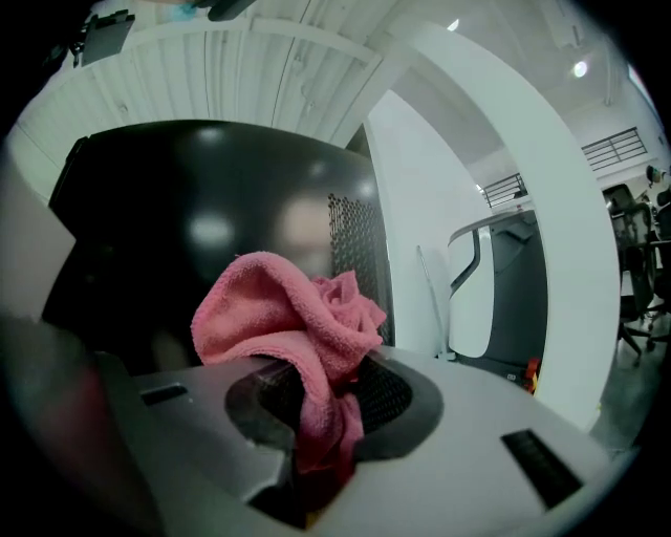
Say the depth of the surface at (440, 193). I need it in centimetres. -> 151.4 centimetres
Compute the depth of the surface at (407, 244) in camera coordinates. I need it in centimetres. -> 110.8 centimetres
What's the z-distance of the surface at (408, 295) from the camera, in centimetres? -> 104.5 centimetres
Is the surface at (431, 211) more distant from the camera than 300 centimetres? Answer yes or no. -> no
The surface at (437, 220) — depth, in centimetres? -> 135.5 centimetres
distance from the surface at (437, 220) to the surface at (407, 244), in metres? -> 0.606 metres
